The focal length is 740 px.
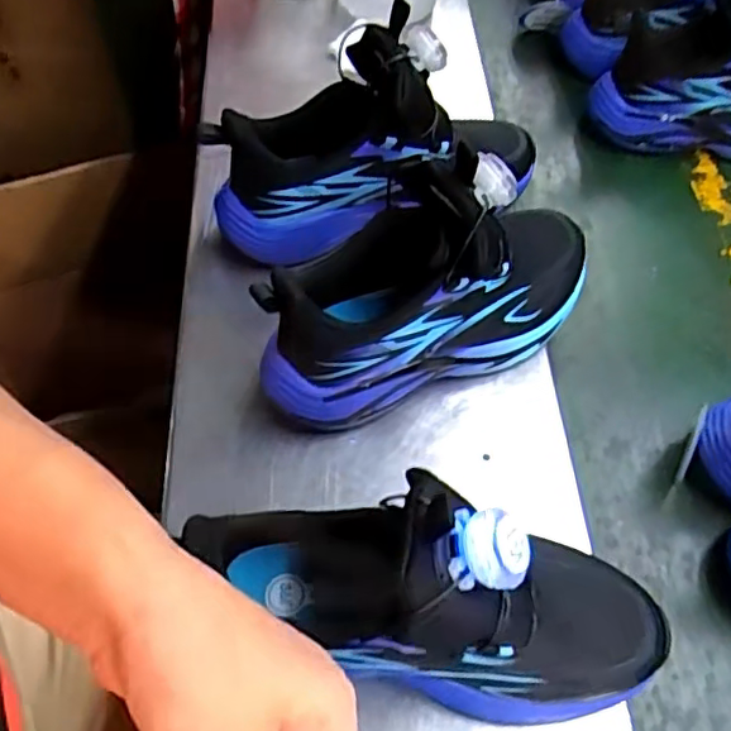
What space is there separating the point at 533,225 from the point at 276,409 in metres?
0.202

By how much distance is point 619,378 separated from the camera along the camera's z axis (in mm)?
504

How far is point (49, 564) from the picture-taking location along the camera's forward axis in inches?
8.70

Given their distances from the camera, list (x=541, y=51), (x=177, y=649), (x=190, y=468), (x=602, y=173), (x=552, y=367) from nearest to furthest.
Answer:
(x=177, y=649) → (x=190, y=468) → (x=552, y=367) → (x=602, y=173) → (x=541, y=51)

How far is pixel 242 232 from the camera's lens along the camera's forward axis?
1.642 feet

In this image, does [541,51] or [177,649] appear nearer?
[177,649]

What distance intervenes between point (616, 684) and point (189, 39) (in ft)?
2.606

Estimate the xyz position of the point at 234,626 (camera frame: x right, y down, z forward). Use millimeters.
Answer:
(-40, 79, 226)

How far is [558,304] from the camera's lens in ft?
1.552

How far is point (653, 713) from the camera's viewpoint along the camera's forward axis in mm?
390

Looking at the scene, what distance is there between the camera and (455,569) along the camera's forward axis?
11.03 inches

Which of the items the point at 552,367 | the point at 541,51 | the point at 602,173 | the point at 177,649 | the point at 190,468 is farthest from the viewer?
the point at 541,51

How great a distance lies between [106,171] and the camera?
2.902ft

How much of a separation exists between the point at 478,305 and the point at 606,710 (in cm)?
22.3

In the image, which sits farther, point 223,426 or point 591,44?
point 591,44

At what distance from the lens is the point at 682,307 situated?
54.2 centimetres

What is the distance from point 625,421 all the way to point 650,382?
0.039 metres

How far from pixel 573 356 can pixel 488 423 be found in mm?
92

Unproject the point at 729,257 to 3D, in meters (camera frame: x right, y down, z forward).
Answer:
(0.279, -0.083, 0.570)

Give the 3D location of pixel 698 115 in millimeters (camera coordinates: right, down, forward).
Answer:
(271, -203, 604)

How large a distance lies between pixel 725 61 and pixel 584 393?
0.292 meters

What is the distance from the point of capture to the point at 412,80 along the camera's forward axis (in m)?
0.444

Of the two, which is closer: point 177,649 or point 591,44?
point 177,649
